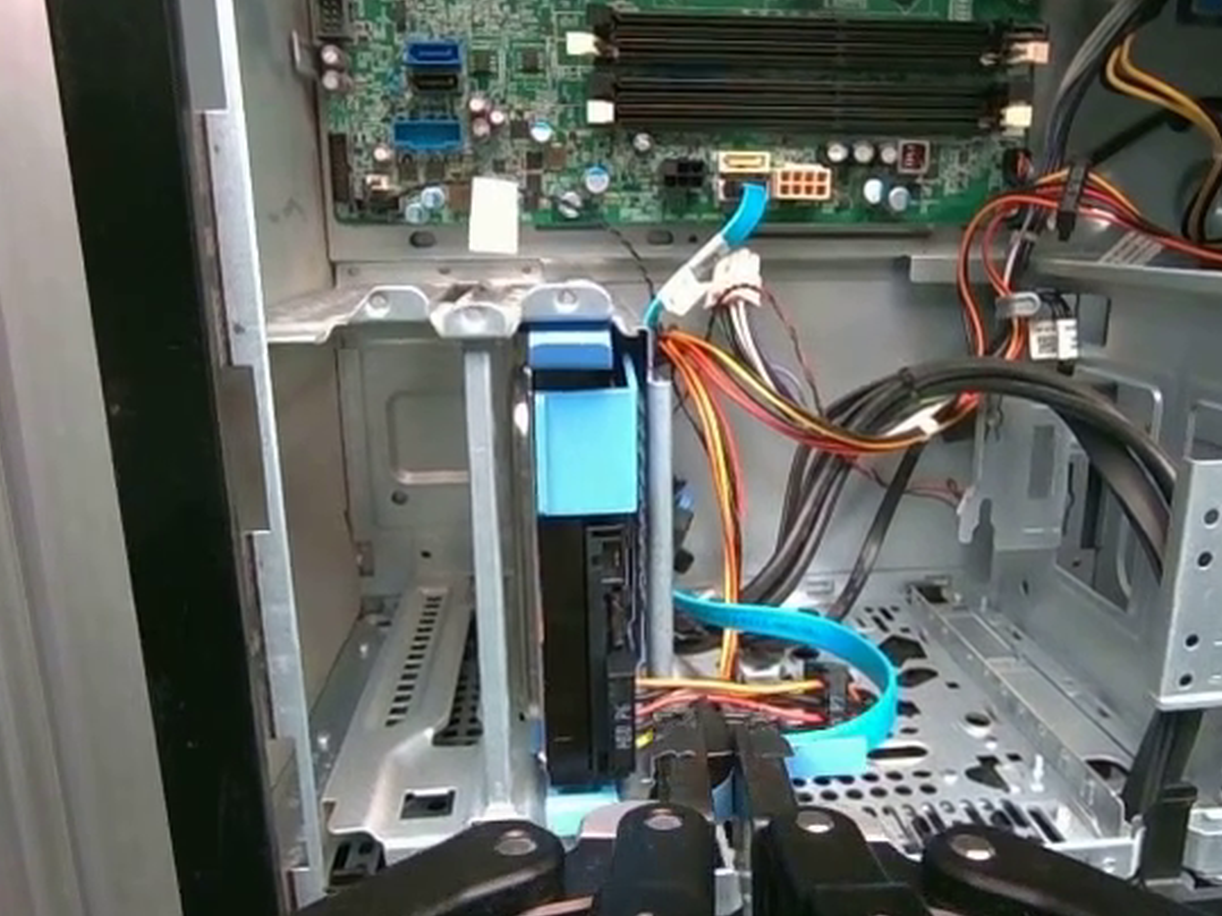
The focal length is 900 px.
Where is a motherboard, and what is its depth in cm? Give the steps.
Location: (631, 46)
Edge pixels: (316, 53), (1039, 53)
Size in pixels = 1039 - 316 = 723 px
Actual size ≈ 23.6 cm
Distance = focal length * actual size / size in pixels = 900 * 23.6 / 723 = 29.4 cm
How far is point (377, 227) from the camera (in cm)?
31.3
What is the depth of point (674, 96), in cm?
29.8
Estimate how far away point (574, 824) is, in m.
0.199
